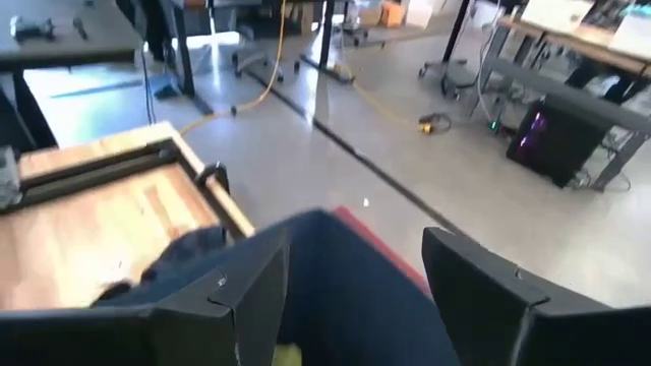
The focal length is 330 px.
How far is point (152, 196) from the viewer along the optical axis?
2.286 feet

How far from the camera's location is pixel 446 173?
237.0 cm

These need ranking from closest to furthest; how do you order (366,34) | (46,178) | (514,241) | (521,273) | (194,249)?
1. (521,273)
2. (194,249)
3. (46,178)
4. (514,241)
5. (366,34)

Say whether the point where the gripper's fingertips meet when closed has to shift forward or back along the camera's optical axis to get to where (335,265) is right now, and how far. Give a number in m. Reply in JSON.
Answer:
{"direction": "forward", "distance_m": 0.258}

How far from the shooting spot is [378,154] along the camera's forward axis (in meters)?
2.438

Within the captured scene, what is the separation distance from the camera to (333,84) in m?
3.189

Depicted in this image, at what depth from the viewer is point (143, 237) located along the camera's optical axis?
61.7 centimetres

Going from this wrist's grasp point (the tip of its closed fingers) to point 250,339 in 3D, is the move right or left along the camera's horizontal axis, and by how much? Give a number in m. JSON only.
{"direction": "left", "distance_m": 0.027}

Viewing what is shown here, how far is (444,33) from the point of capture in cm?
503.0

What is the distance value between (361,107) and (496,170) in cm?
122.5

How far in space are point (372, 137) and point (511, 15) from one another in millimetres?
1360

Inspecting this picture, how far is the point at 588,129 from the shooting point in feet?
7.117

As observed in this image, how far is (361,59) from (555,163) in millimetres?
2290

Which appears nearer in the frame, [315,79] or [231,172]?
[231,172]

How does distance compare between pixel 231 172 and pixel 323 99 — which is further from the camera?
pixel 323 99

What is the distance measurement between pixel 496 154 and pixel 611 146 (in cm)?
74.7

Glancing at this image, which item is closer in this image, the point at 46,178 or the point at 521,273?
the point at 521,273

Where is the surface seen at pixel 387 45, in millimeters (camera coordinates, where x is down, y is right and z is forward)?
(-1790, 713, 4275)

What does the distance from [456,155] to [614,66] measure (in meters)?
1.100

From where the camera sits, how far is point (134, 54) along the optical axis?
0.962 m

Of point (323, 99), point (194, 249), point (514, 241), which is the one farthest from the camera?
point (323, 99)

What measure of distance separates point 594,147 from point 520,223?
0.751 meters

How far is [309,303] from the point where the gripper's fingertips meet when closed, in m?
0.341

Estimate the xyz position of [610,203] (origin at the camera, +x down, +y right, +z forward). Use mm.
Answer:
(148, 1998, 2346)

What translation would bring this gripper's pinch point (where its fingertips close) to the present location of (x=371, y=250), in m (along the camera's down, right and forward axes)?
(0.048, 0.029, 0.216)

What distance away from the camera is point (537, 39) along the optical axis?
2.363 metres

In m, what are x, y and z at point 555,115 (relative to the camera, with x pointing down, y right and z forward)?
(-0.474, 1.561, 2.286)
